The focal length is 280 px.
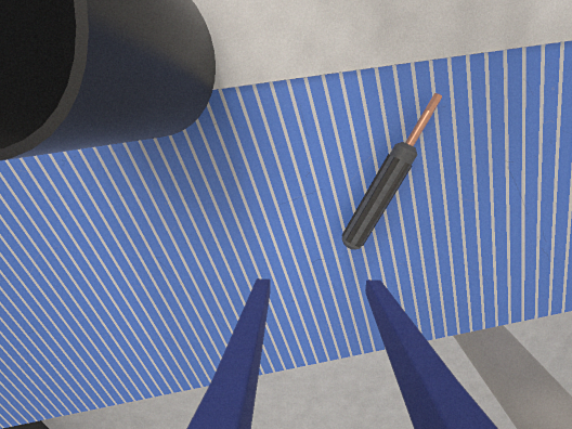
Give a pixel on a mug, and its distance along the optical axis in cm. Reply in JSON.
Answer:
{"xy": [30, 56], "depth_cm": 15.0}

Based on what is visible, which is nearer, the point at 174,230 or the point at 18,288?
the point at 174,230

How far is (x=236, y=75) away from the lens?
17.2 cm

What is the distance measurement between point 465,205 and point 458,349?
1379 millimetres

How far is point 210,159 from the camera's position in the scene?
191 mm

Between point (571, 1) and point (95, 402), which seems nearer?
point (571, 1)

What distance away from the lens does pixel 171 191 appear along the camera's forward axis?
200mm

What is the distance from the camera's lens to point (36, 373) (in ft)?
0.875

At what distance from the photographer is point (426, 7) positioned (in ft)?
0.508

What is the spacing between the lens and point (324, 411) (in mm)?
1392

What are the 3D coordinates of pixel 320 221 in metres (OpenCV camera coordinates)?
(0.025, 0.006, 0.201)

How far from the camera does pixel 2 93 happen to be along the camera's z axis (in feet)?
0.424

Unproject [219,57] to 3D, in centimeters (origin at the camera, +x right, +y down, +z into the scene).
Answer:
(-3.9, -9.1, 17.0)

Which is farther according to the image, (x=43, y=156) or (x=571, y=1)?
(x=43, y=156)

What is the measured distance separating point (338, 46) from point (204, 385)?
0.299 metres

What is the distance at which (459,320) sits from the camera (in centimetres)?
22.2

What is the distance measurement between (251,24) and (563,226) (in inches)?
9.85

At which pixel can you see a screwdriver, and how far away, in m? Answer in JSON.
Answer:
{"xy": [386, 183], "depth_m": 0.173}

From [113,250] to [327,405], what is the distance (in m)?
1.547
